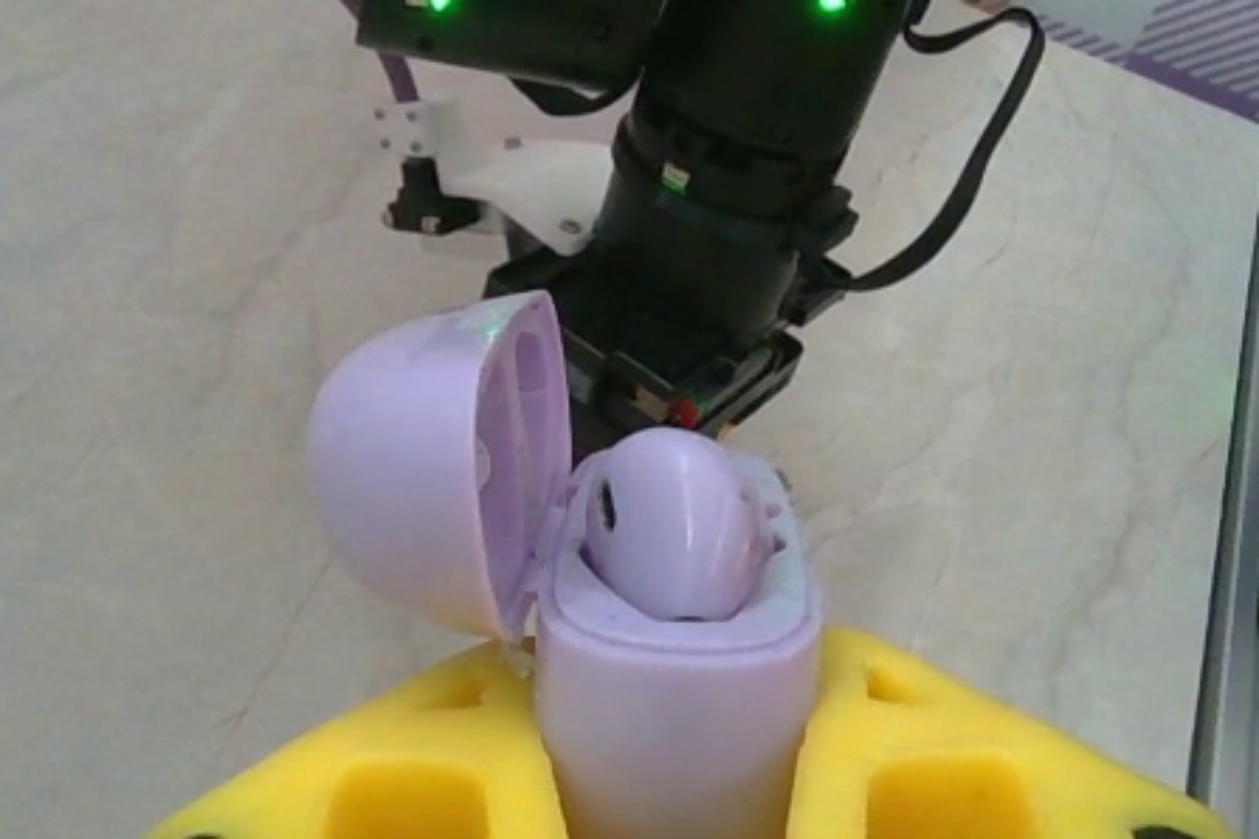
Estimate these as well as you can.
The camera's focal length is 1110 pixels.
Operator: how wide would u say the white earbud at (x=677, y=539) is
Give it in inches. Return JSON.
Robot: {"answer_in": 0.4}
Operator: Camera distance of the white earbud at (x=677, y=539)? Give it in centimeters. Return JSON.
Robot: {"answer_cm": 7.2}
